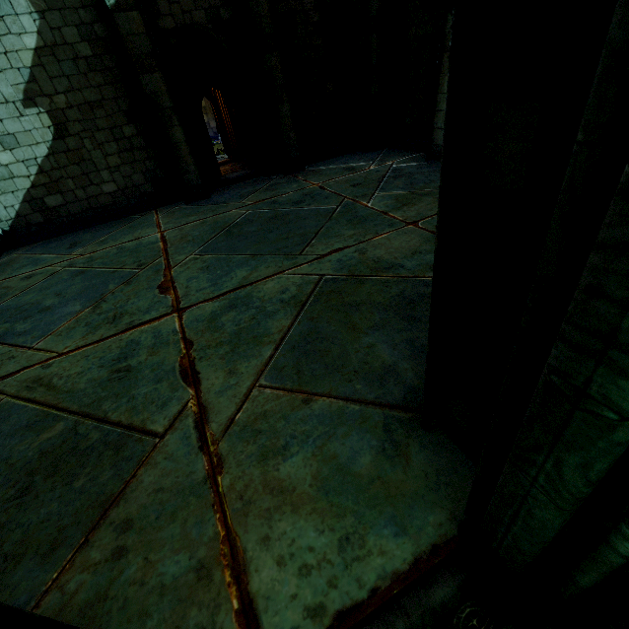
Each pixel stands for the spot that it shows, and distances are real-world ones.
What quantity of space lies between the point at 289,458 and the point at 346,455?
0.47 m

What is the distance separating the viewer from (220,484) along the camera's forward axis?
8.20ft

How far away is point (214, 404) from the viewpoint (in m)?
3.15

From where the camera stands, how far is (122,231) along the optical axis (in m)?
8.26

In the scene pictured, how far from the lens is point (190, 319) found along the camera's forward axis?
14.5 ft

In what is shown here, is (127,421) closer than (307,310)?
Yes

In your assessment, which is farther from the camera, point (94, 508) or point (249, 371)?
point (249, 371)

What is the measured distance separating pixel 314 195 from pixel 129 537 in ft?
24.7

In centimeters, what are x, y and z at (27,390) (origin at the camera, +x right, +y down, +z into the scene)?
(-344, 91, 378)

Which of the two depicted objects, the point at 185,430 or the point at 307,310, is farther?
the point at 307,310

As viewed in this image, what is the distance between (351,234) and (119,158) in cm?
746

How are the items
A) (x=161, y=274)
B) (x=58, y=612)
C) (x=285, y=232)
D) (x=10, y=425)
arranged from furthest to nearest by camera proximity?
(x=285, y=232)
(x=161, y=274)
(x=10, y=425)
(x=58, y=612)

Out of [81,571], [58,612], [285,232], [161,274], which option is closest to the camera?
[58,612]

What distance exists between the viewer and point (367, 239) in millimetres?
5573

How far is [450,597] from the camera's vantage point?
1.75m

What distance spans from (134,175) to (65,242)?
265 cm

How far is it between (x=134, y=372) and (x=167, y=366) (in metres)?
0.40

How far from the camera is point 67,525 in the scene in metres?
2.43

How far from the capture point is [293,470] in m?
2.49

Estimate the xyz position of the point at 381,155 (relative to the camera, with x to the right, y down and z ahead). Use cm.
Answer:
(219, -523, 1036)

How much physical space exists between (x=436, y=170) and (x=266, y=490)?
8410mm

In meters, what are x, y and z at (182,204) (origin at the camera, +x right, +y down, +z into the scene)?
(-3.93, -3.29, 9.43)

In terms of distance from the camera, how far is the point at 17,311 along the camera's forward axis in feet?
18.1
